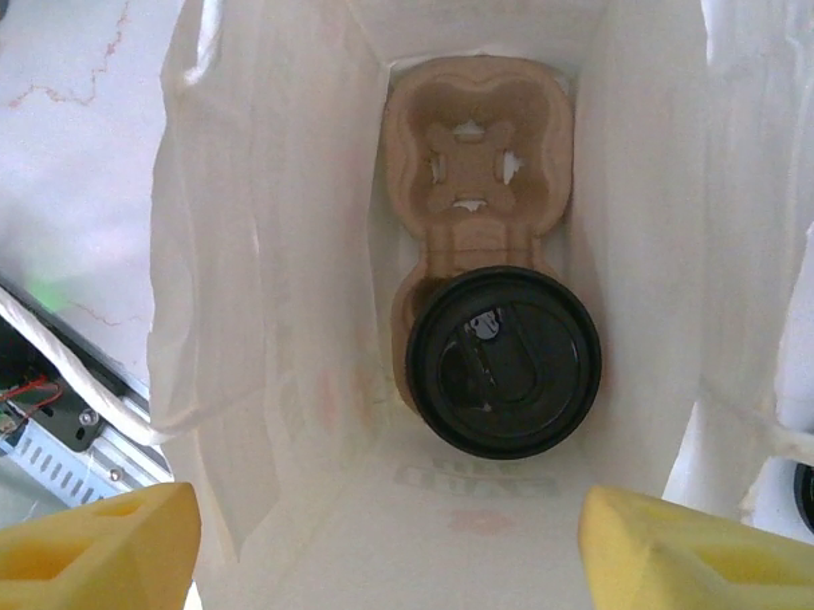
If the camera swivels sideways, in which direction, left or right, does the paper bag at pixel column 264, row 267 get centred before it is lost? left
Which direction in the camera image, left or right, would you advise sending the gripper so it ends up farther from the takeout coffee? left
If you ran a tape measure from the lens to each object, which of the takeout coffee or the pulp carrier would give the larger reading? the pulp carrier
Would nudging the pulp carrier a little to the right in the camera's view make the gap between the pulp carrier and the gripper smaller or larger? larger
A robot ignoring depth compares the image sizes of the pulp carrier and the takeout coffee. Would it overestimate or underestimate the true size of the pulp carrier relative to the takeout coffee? underestimate
